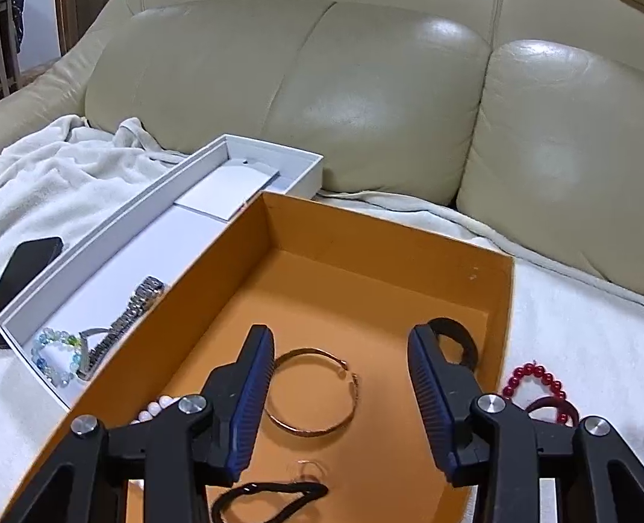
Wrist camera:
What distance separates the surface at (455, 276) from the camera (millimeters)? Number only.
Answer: 257
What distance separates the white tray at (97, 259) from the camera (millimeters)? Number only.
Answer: 301
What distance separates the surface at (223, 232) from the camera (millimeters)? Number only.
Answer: 254
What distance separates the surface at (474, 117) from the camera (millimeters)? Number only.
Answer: 384
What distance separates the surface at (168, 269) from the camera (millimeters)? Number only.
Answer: 309
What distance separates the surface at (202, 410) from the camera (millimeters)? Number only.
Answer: 77
